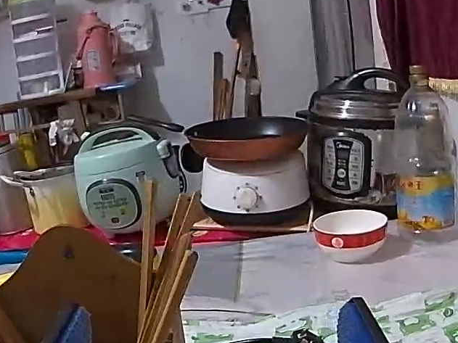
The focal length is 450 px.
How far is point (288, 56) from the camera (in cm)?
216.9
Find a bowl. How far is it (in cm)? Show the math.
Position in the image: (345, 234)
Edges: (313, 236), (386, 236)
Size in the image = 386 - 313 = 73 px
Actual size ≈ 11.3 cm
Depth = focal length * actual size / size in the image = 450 * 11.3 / 73 = 69.7 cm
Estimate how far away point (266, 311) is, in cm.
56.7
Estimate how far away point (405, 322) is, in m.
0.456
